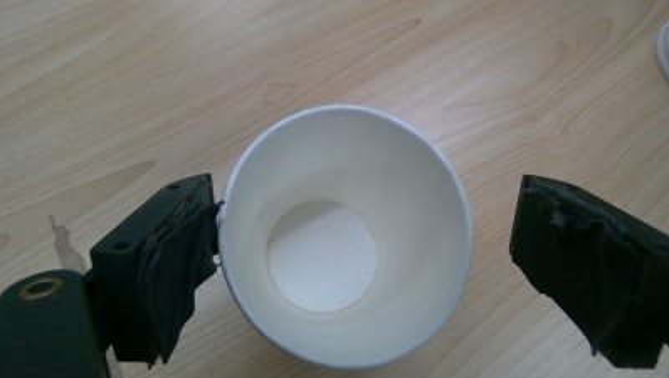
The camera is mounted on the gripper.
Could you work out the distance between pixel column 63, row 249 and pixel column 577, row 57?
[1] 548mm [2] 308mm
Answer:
2
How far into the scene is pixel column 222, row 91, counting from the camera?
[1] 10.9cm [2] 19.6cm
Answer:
2
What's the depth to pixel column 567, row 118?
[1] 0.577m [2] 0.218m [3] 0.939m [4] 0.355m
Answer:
2
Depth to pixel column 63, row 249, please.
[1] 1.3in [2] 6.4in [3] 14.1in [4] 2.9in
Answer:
2
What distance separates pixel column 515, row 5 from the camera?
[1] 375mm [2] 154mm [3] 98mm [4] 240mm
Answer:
4
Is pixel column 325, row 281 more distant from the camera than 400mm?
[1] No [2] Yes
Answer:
1
